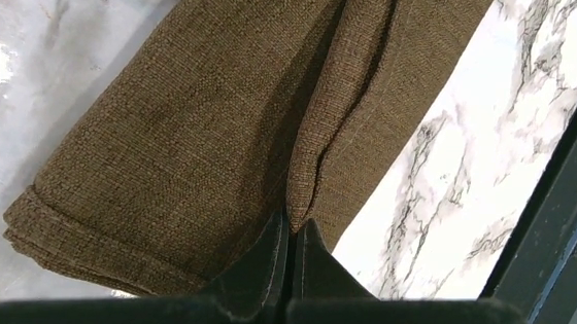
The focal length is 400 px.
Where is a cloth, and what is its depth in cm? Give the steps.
Position in the image: (278, 91)
Edge pixels: (175, 7), (383, 172)
Size in pixels = sqrt((383 - 175)**2 + (172 - 7)**2) = 265 px
Physical size ~ 9.6 cm
Distance = focal length * physical size / size in pixels = 400 * 9.6 / 265 = 14.5 cm
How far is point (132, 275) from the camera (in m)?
0.129
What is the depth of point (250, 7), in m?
0.129
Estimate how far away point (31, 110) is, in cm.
11.6
